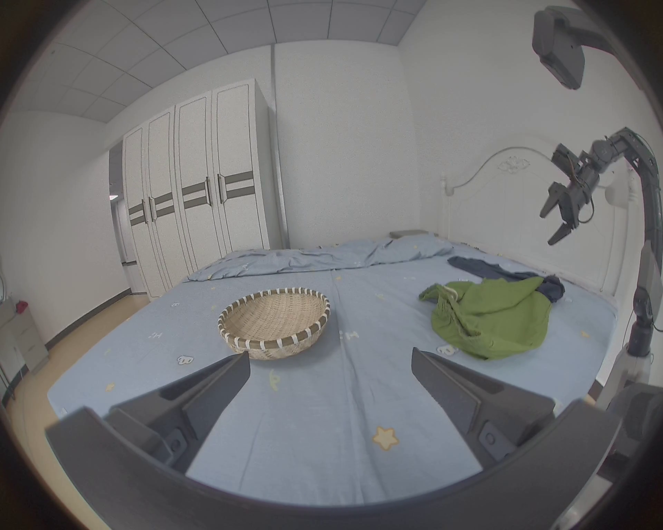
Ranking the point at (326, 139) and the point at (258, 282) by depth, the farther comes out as the point at (326, 139).
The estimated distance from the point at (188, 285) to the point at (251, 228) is 0.68m.
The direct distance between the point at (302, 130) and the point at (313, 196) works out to 0.72m.
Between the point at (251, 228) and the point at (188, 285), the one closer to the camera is the point at (188, 285).
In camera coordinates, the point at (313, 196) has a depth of 1.80m.
